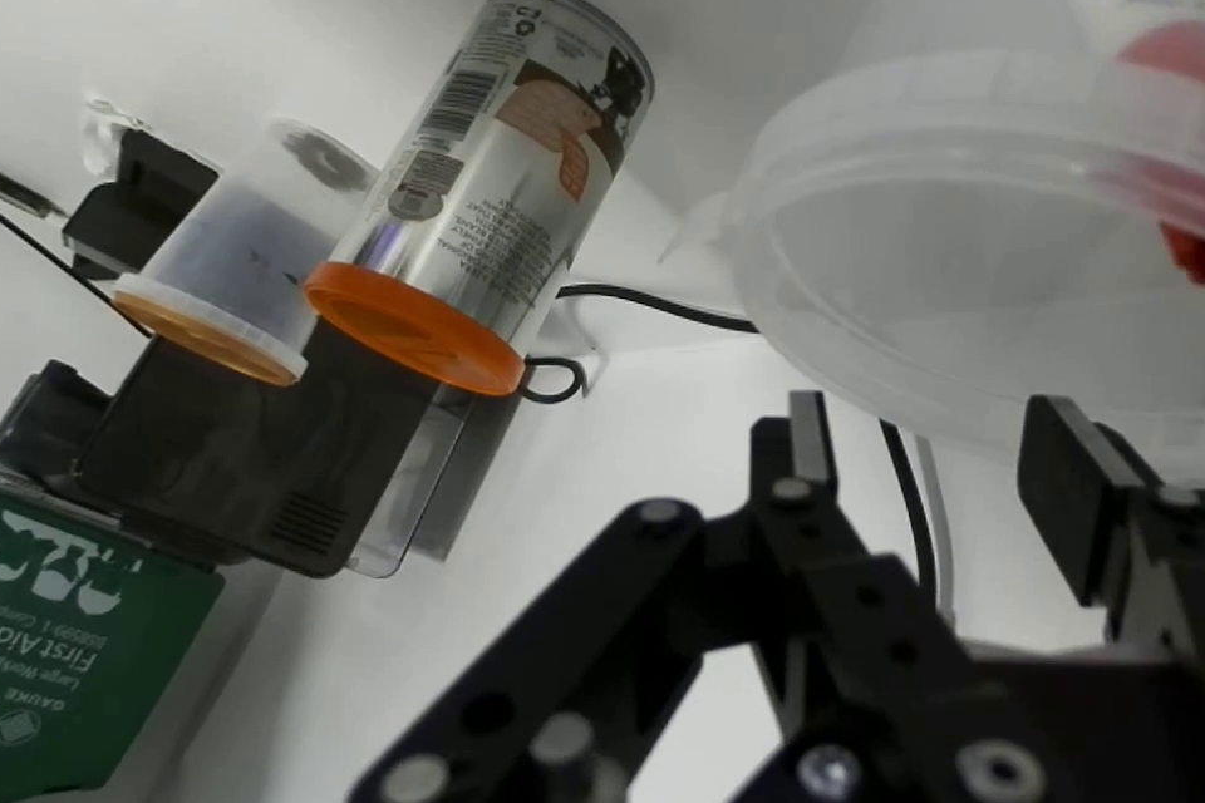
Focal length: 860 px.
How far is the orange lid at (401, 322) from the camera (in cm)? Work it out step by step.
Actual span ~ 7.5 cm
Opposite edges: (309, 278), (520, 380)
Span in pixels = sqrt((520 - 309)**2 + (380 - 278)**2) = 234 px
Depth = focal length * actual span / span in pixels = 860 * 7.5 / 234 = 27.6 cm
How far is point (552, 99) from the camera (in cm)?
29.8
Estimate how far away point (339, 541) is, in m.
0.676
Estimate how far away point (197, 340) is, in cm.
49.8
